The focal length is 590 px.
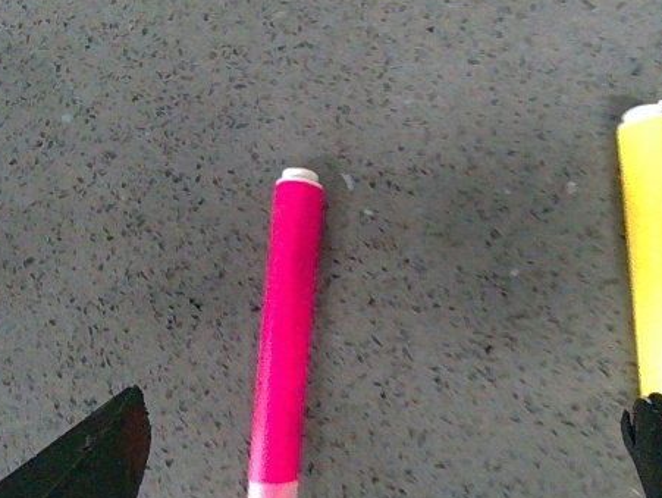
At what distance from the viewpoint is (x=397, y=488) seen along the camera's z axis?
0.173 metres

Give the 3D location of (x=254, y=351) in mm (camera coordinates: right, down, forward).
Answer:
(-25, 33, 188)

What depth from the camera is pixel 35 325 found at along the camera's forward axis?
0.203 metres

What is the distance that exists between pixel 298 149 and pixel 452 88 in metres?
0.054

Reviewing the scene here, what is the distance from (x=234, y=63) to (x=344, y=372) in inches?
4.43

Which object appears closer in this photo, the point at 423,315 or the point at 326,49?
the point at 423,315

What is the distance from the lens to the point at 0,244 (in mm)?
210

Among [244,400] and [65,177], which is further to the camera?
[65,177]

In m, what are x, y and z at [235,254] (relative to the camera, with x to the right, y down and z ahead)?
(-0.032, 0.002, 0.194)

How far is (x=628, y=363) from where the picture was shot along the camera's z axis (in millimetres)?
168

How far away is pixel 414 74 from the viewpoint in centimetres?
19.5

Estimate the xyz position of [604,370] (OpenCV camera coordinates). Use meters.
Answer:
(0.080, 0.036, 0.169)

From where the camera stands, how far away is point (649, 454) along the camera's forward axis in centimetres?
9.2

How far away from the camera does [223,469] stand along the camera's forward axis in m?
0.183

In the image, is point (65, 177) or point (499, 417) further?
point (65, 177)

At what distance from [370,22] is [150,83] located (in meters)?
0.080

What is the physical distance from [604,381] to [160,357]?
0.139 meters

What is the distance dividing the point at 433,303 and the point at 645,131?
7.8 centimetres

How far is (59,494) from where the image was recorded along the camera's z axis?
72 millimetres

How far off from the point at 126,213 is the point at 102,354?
49 mm

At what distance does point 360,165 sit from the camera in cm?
19.3
